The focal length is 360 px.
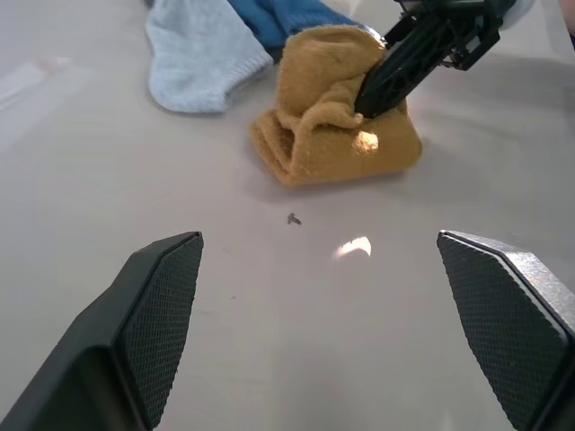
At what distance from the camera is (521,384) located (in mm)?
67

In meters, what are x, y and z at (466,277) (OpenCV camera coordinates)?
(0.044, 0.015, 0.087)

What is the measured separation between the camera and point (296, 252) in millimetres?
183

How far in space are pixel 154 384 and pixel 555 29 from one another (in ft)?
1.532

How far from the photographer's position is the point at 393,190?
21.3cm

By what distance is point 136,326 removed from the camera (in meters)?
0.063

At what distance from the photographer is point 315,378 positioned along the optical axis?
0.146 meters

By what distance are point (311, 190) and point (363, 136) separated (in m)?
0.044

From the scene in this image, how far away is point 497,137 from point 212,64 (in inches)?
8.36

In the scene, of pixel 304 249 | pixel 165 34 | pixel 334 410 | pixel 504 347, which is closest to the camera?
pixel 504 347

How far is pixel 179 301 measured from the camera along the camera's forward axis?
0.274 ft

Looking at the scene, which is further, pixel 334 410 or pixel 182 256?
pixel 334 410

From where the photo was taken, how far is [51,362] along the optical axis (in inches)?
2.18

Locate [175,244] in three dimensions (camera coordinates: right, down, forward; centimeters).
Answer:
(-2.8, 0.7, 8.7)

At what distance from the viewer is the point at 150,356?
0.067m

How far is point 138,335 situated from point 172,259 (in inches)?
0.83

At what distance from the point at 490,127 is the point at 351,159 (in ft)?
0.404

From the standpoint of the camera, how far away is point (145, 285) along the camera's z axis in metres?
0.069

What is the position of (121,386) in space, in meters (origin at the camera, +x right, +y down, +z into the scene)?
(-0.028, 0.029, 0.060)

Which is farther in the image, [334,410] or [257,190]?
[257,190]

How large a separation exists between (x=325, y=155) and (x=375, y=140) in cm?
3.2

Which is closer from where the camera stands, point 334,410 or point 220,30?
point 334,410

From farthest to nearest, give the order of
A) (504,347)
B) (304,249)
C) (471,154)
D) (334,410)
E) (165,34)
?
1. (165,34)
2. (471,154)
3. (304,249)
4. (334,410)
5. (504,347)
